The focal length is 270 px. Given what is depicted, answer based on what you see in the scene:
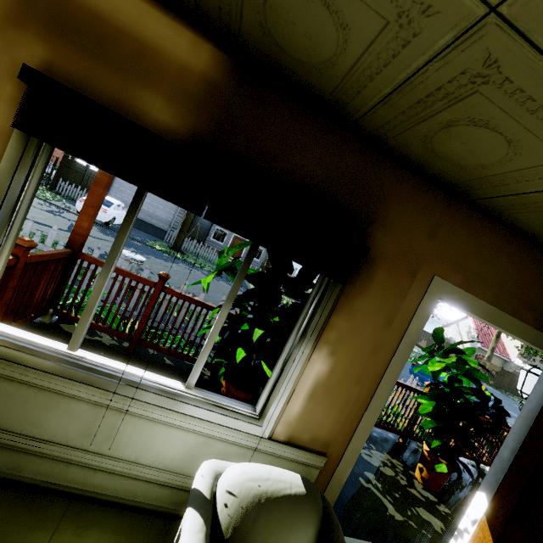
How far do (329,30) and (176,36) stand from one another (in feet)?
2.84

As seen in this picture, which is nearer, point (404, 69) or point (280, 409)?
point (404, 69)

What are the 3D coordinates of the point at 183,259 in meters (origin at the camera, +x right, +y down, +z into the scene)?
(-5.24, -0.73, 16.19)

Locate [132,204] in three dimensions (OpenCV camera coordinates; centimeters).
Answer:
(-80, -39, 157)

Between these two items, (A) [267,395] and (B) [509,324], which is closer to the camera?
(A) [267,395]

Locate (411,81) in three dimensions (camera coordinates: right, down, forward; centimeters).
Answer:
(61, -82, 118)

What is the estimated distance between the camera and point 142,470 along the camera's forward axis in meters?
1.74

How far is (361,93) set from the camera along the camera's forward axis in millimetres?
1387

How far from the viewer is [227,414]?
182 centimetres

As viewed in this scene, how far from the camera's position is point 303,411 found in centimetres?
192

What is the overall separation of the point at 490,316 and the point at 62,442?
3064mm

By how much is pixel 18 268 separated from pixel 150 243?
14948 mm

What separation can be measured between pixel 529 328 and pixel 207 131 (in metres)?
2.82

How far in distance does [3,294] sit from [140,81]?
216cm

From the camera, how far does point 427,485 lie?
351 cm

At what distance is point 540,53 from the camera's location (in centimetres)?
86

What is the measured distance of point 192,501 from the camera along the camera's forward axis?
1.21m

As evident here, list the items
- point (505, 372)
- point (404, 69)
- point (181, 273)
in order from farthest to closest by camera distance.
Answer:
point (505, 372) > point (181, 273) > point (404, 69)

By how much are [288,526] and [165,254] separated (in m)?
15.8

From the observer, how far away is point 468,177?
1653mm

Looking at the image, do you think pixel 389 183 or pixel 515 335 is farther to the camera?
pixel 515 335

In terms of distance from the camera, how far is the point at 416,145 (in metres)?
1.59

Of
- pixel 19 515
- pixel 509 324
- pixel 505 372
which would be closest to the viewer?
pixel 19 515
